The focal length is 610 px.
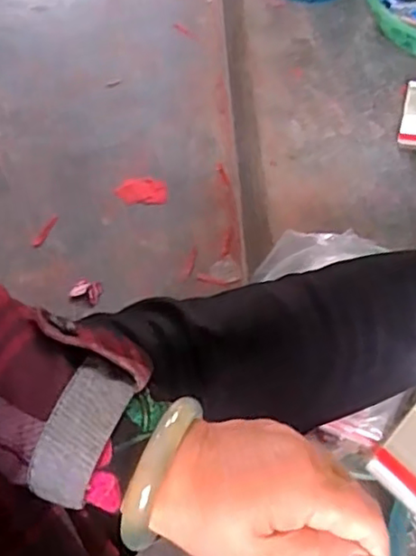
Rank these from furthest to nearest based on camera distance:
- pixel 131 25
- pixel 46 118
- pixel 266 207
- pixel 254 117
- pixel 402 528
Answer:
pixel 131 25
pixel 46 118
pixel 254 117
pixel 266 207
pixel 402 528

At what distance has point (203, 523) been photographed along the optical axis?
0.931 ft

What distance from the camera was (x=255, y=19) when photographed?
0.898 metres

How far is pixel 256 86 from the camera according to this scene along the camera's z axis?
0.869 metres

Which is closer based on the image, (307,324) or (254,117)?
(307,324)

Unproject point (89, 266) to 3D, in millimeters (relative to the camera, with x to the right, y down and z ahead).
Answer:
(-179, -18, 932)

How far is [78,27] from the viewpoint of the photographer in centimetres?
114.8

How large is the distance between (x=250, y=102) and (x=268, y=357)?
0.507 m

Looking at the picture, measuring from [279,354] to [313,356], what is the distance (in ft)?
0.088

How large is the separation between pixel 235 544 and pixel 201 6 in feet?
3.693

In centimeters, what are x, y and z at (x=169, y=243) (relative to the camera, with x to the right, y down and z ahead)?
(-6.0, -5.3, 94.4)

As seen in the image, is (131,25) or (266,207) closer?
(266,207)

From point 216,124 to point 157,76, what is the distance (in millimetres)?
160

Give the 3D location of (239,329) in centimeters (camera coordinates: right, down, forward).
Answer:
(2.4, 3.9, 46.7)

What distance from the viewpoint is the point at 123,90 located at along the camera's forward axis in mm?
1073

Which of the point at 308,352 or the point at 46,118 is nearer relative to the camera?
the point at 308,352

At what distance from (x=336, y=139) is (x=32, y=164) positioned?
0.488m

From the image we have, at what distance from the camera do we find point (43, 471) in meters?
0.291

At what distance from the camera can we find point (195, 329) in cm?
46.0

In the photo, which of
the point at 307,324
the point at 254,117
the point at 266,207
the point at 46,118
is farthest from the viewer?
the point at 46,118

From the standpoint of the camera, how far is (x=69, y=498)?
0.301 meters

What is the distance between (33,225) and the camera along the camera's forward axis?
37.33 inches

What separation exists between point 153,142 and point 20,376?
2.536 feet
